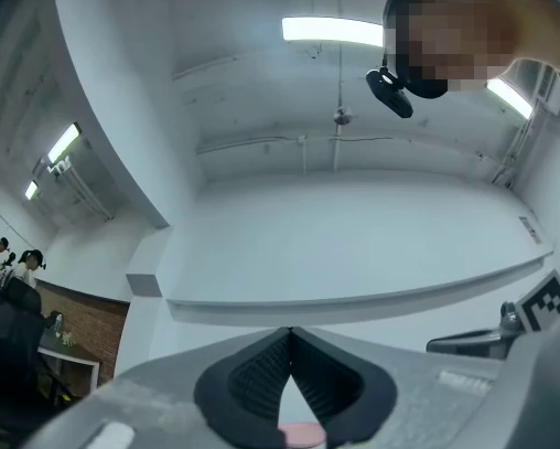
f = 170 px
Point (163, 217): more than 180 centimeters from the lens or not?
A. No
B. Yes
A
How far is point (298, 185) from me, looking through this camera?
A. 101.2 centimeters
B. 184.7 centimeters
B
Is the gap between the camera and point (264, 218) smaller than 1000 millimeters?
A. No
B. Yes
A
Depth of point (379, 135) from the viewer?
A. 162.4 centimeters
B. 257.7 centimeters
A
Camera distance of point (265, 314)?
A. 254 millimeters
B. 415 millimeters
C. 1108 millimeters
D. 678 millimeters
C
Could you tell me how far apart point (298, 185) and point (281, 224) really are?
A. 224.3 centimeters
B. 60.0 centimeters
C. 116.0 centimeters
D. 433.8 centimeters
B
